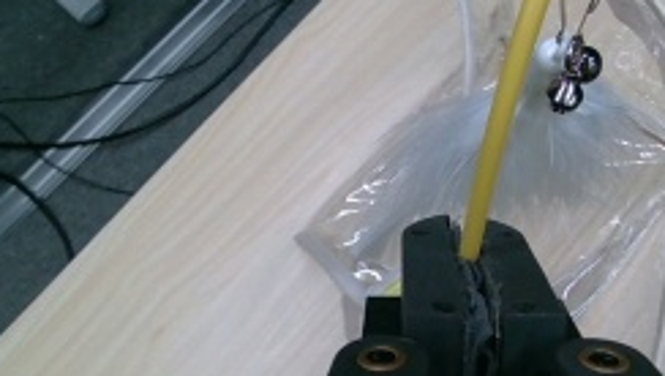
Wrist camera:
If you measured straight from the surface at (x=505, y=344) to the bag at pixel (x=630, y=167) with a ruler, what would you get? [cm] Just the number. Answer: 41
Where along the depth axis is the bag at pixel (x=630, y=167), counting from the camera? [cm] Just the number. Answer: 43
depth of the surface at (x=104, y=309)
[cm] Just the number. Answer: 50
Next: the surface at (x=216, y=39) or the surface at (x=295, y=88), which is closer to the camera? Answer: surface at (x=295, y=88)
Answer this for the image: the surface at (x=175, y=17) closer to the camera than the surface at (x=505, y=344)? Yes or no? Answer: No.
